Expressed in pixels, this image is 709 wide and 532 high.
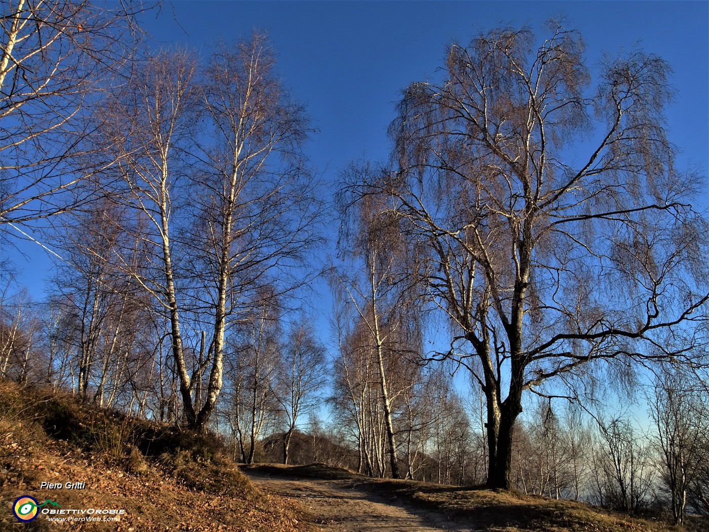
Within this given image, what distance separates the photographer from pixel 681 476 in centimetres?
1270

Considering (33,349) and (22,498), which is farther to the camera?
(33,349)

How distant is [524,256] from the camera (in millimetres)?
8836

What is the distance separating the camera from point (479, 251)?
9367mm

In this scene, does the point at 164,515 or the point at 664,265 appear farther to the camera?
the point at 664,265

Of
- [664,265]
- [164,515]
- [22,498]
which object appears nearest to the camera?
[22,498]

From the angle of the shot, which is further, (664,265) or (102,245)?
(102,245)

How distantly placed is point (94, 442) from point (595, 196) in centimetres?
1010

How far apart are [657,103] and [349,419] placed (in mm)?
25932

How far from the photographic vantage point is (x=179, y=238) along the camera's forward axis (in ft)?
27.5

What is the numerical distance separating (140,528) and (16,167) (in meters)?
3.93

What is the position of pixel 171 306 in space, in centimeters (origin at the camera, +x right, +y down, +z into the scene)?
(-357, 79, 805)

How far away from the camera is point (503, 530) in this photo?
21.3 ft

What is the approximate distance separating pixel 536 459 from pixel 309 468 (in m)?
27.1

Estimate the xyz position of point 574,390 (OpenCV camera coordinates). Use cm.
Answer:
(428, 242, 801)

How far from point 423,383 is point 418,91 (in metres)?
7.11

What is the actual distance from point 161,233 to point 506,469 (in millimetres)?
8844

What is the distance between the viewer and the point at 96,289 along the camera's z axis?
8133mm

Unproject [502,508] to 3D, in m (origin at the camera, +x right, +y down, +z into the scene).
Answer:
(2.66, 4.38, 7.43)

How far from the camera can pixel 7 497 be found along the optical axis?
3873 mm

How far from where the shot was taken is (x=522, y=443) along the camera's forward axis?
103 ft

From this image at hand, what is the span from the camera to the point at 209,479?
23.1 ft

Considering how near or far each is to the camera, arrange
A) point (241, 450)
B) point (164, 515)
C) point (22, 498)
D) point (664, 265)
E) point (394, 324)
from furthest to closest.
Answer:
point (241, 450) → point (394, 324) → point (664, 265) → point (164, 515) → point (22, 498)
